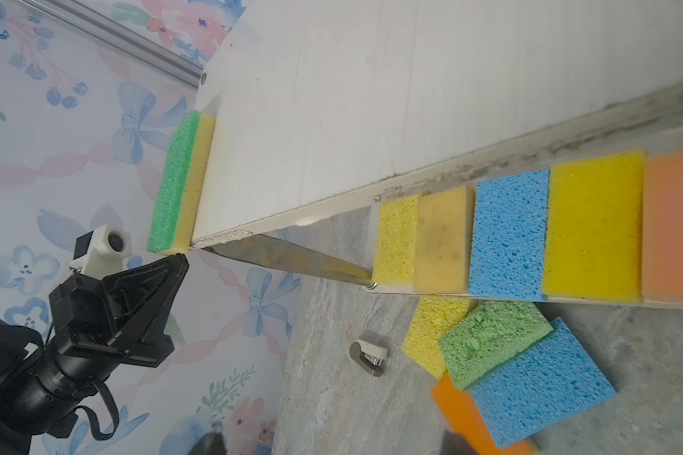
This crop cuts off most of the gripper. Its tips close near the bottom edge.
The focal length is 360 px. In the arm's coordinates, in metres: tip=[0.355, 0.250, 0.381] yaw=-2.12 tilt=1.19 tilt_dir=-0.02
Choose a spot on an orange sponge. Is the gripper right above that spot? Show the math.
Orange sponge: pixel (457, 404)
Going straight down, the gripper lands at: (671, 442)
Error right in the image ≈ -0.187 m
Error up in the image ≈ 0.037 m
Image right, in the arm's axes = (cos(yaw), sin(yaw)) = (cos(-2.12), sin(-2.12)) = (-0.522, -0.853)
Image up, in the arm's axes = (-sin(yaw), cos(yaw)) = (0.853, -0.522)
Move = error right · image right + error up · image up = -0.187 · (-0.522, -0.853) + 0.037 · (0.853, -0.522) = (0.129, 0.140) m
New position = tip + move = (0.355, 0.250) + (0.129, 0.140) = (0.484, 0.390) m
Length of the move = √(0.129² + 0.140²) = 0.190 m
Lined up (within 0.02 m)? 0.190 ≥ 0.02, so no
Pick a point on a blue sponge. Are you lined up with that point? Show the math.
Blue sponge: pixel (546, 384)
Going straight down, the gripper lands at: (671, 442)
Error right in the image ≈ -0.077 m
Error up in the image ≈ 0.047 m
Image right, in the arm's axes = (cos(yaw), sin(yaw)) = (cos(-2.12), sin(-2.12)) = (-0.522, -0.853)
Image up, in the arm's axes = (-sin(yaw), cos(yaw)) = (0.853, -0.522)
Move = error right · image right + error up · image up = -0.077 · (-0.522, -0.853) + 0.047 · (0.853, -0.522) = (0.080, 0.041) m
New position = tip + move = (0.355, 0.250) + (0.080, 0.041) = (0.435, 0.291) m
Length of the move = √(0.080² + 0.041²) = 0.090 m
Lined up (within 0.02 m)? 0.090 ≥ 0.02, so no
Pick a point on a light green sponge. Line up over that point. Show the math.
Light green sponge: pixel (503, 326)
Going straight down, the gripper lands at: (671, 442)
Error right in the image ≈ -0.100 m
Error up in the image ≈ 0.104 m
Image right, in the arm's axes = (cos(yaw), sin(yaw)) = (cos(-2.12), sin(-2.12)) = (-0.522, -0.853)
Image up, in the arm's axes = (-sin(yaw), cos(yaw)) = (0.853, -0.522)
Move = error right · image right + error up · image up = -0.100 · (-0.522, -0.853) + 0.104 · (0.853, -0.522) = (0.141, 0.031) m
New position = tip + move = (0.355, 0.250) + (0.141, 0.031) = (0.496, 0.281) m
Length of the move = √(0.141² + 0.031²) = 0.144 m
Lined up already (within 0.02 m)? 0.144 ≥ 0.02, so no
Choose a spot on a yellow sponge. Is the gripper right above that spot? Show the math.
Yellow sponge: pixel (446, 210)
Going straight down, the gripper lands at: (671, 442)
Error right in the image ≈ -0.115 m
Error up in the image ≈ 0.230 m
Image right, in the arm's axes = (cos(yaw), sin(yaw)) = (cos(-2.12), sin(-2.12)) = (-0.522, -0.853)
Image up, in the arm's axes = (-sin(yaw), cos(yaw)) = (0.853, -0.522)
Move = error right · image right + error up · image up = -0.115 · (-0.522, -0.853) + 0.230 · (0.853, -0.522) = (0.256, -0.022) m
New position = tip + move = (0.355, 0.250) + (0.256, -0.022) = (0.611, 0.228) m
Length of the move = √(0.256² + (-0.022)²) = 0.257 m
Lined up (within 0.02 m)? 0.257 ≥ 0.02, so no
